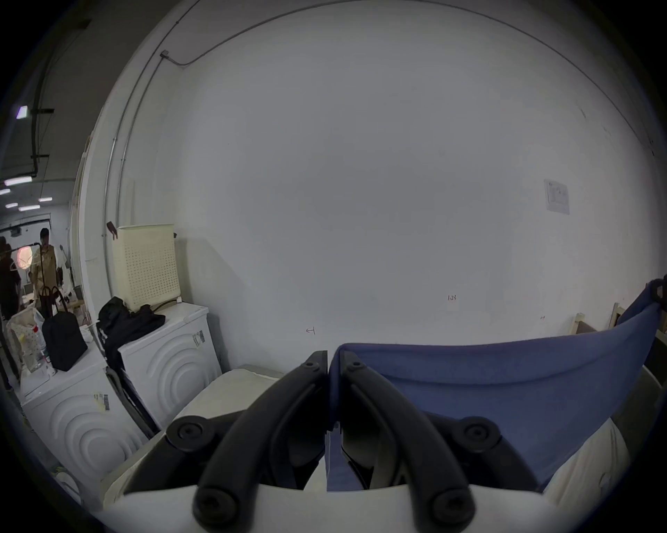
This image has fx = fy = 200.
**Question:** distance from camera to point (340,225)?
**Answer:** about 820 millimeters

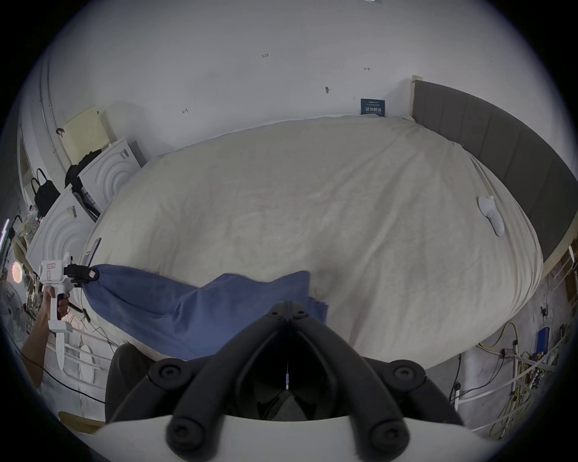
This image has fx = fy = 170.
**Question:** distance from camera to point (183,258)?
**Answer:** about 322 millimeters

